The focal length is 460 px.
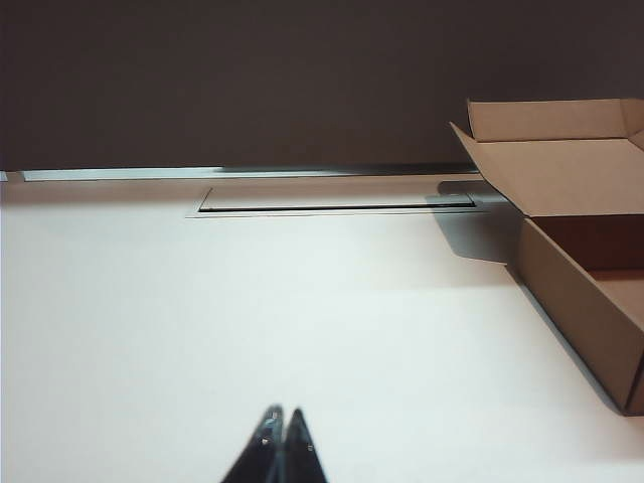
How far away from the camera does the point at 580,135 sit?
23.07 inches

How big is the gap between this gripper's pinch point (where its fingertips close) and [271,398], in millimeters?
236

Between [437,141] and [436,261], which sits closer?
[436,261]

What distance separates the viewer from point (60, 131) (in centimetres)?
68.5

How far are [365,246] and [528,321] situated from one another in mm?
192

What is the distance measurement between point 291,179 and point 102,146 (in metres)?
0.290

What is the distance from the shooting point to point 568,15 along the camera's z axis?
0.617 metres

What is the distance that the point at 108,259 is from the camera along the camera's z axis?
0.501 m

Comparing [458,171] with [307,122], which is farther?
[458,171]

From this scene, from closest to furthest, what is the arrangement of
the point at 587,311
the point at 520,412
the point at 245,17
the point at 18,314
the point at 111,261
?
the point at 520,412
the point at 587,311
the point at 18,314
the point at 111,261
the point at 245,17

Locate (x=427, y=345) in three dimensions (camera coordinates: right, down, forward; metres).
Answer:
(0.077, 0.082, 0.365)

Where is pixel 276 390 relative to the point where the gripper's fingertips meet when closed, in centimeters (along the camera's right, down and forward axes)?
(-2.9, 6.7, 23.0)

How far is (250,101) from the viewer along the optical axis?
2.188 ft

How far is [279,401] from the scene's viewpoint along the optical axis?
315 millimetres

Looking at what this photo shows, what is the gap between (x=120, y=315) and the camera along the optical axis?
0.408 meters

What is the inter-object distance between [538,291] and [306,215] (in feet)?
0.965

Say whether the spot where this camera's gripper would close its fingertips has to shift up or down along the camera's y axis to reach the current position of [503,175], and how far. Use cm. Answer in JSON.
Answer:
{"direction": "up", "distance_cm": 11.3}

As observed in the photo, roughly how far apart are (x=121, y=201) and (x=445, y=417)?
1.754 ft

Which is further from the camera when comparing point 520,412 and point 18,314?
point 18,314

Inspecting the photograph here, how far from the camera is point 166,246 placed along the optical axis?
526 mm

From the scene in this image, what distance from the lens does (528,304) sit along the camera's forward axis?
1.352 feet

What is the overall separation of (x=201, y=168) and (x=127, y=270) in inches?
11.24

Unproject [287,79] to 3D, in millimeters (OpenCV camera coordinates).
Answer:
(-62, -232, 653)

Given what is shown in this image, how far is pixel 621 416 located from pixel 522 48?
1.692ft

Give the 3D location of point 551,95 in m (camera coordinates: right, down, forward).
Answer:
(0.322, -0.215, 0.669)

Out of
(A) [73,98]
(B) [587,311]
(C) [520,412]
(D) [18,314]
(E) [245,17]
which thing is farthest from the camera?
(A) [73,98]

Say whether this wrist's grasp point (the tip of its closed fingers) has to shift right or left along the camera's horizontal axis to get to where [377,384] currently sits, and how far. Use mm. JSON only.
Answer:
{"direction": "right", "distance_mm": 43}
